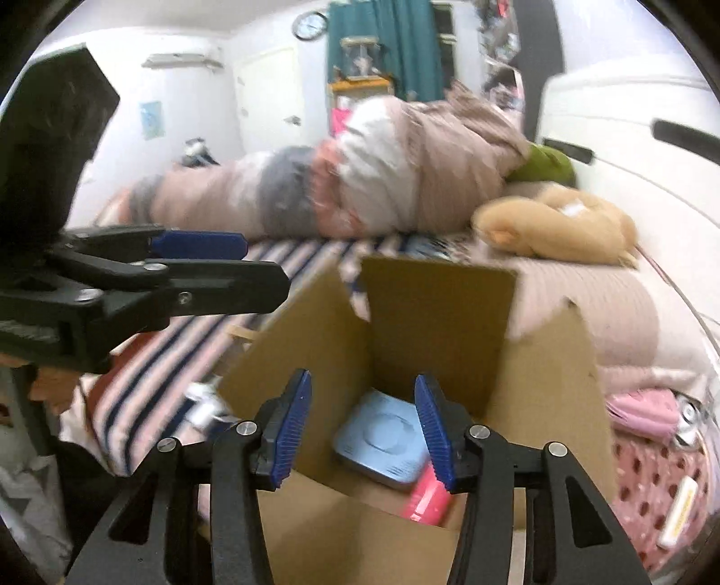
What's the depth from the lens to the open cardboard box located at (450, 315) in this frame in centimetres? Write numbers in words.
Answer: twenty-one centimetres
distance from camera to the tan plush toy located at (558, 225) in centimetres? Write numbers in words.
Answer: thirty-four centimetres
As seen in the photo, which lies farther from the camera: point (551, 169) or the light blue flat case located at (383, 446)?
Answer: point (551, 169)
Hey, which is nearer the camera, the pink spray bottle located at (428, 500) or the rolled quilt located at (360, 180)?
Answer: the pink spray bottle
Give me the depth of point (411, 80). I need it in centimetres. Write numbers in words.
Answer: two hundred one centimetres
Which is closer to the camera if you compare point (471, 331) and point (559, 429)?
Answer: point (559, 429)
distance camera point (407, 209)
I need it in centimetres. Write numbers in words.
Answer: sixty centimetres
